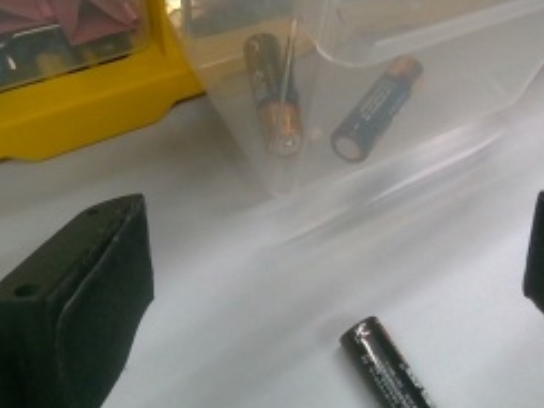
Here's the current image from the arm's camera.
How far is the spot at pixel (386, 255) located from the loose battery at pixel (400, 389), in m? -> I get 0.051 m.
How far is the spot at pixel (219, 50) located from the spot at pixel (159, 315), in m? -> I get 0.086 m.
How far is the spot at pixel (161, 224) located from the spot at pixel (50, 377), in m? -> I get 0.110 m.
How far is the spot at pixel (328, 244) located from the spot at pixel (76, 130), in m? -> I get 0.101 m.
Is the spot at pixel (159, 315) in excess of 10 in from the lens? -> Nope.
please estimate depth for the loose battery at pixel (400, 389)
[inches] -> 5.4 in.
